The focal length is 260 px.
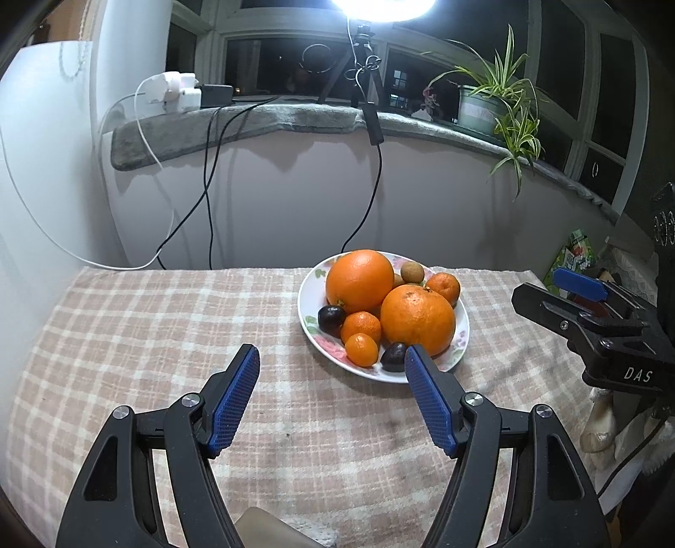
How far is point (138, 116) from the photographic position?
0.276m

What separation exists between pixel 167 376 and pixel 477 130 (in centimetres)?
65.7

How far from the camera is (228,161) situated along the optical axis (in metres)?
0.362

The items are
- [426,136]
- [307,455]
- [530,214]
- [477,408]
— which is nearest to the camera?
[477,408]

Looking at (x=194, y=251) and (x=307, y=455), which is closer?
(x=307, y=455)

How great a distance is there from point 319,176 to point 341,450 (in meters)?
0.384

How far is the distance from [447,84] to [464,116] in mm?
110

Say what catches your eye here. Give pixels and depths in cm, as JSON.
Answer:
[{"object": "tabletop", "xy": [148, 321], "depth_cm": 23.5}, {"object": "floral plate", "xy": [307, 295], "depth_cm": 25.7}]

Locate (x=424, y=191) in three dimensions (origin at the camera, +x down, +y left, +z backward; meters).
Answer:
(-0.166, -0.170, -0.444)

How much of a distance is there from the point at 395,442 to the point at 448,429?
144 mm

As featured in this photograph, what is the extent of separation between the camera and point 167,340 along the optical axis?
222mm

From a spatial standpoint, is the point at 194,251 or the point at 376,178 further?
the point at 194,251

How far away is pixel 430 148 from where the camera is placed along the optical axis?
387mm

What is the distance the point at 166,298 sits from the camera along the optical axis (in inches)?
10.37

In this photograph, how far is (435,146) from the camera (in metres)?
0.386

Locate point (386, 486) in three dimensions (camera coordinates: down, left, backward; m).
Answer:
(0.155, -0.040, -0.146)

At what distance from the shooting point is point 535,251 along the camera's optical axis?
1.922 feet

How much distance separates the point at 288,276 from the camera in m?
0.322
